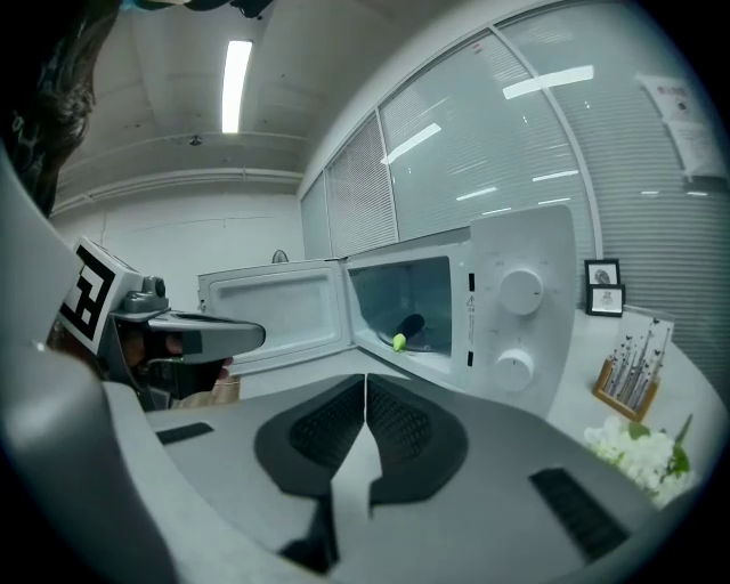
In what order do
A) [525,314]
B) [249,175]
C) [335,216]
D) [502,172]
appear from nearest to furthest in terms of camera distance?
[525,314]
[502,172]
[335,216]
[249,175]

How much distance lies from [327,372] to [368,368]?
9.3cm

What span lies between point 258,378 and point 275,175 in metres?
3.136

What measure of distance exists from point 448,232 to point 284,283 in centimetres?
35.4

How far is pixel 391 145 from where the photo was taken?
1.050m

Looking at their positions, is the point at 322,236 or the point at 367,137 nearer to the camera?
the point at 367,137

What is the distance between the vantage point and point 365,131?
1228 mm

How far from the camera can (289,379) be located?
340 mm

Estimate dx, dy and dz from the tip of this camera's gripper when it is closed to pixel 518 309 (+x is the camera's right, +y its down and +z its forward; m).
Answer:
(0.138, -0.036, 0.012)

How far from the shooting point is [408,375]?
0.317 meters

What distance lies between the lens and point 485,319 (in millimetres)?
156

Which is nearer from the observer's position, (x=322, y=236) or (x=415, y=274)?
(x=415, y=274)

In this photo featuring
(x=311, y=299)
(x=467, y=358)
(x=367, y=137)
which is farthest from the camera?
(x=367, y=137)

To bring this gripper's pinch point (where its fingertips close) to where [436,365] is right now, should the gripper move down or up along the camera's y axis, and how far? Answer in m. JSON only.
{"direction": "down", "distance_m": 0.074}

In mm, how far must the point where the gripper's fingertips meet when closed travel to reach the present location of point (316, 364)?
342

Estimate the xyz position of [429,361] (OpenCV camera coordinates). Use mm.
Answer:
(114, 126, 283)

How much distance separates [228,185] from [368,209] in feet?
9.216

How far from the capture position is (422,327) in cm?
41.3

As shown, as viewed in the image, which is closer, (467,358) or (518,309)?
(518,309)

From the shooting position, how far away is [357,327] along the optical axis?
0.462 meters

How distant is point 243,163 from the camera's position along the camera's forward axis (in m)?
2.130

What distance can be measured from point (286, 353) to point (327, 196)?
2037 millimetres

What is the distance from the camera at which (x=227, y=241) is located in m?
2.333

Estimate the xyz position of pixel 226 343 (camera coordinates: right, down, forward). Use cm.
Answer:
(-12.0, 4.7, 12.3)

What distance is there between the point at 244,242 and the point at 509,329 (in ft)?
10.758

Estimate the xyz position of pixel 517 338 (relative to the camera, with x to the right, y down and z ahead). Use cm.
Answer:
(14.3, 4.5, 12.8)

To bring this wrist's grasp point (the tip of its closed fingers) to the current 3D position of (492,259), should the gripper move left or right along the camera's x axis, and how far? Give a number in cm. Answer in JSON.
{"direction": "right", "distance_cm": 12.9}
